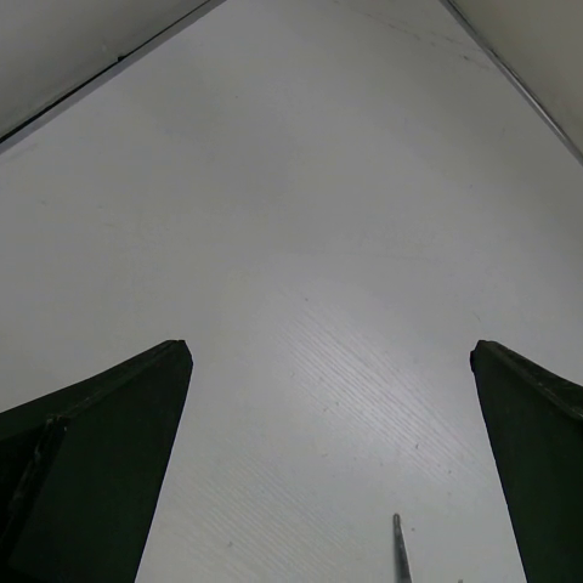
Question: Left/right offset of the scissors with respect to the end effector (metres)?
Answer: right 0.052

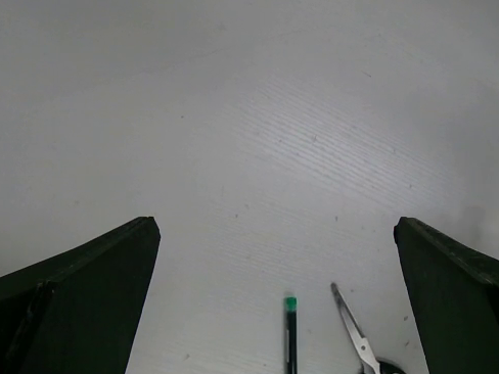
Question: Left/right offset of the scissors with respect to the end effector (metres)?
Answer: right 0.090

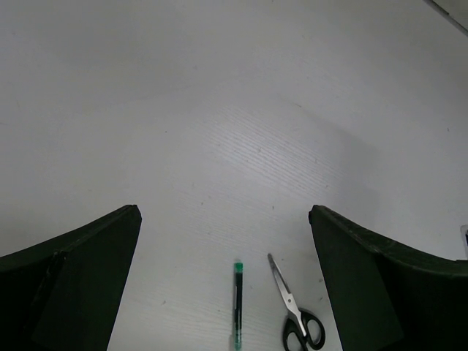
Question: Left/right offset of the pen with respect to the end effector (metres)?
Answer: right 0.009

